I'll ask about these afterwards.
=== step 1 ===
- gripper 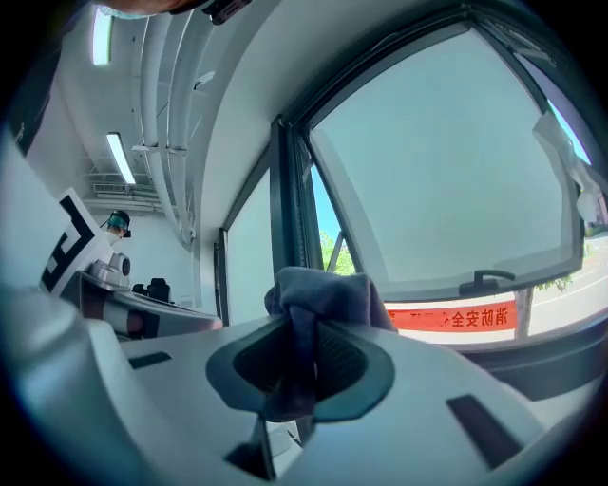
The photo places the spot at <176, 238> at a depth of 230 cm.
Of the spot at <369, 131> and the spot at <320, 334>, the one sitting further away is the spot at <369, 131>.
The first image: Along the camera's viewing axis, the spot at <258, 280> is 97 cm out.
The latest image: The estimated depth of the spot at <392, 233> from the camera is 43 cm.
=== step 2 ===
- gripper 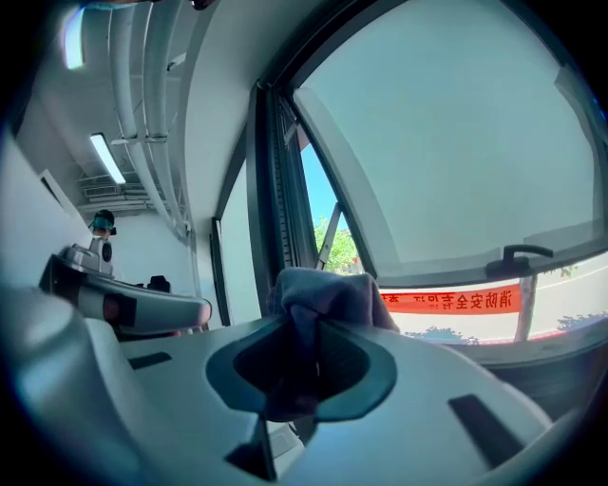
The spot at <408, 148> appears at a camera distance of 26 cm.
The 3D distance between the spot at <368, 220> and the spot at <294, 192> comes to 24 cm.
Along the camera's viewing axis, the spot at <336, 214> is 40 cm out.
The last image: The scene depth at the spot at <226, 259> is 141 cm.
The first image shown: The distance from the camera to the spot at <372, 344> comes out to 6 cm.
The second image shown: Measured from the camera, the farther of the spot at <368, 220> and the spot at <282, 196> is the spot at <368, 220>.
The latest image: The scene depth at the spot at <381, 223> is 39 cm.
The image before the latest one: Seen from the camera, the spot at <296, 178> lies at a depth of 43 cm.
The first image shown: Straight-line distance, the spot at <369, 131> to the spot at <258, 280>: 102 cm.
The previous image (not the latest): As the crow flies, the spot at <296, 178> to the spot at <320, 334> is 43 cm.
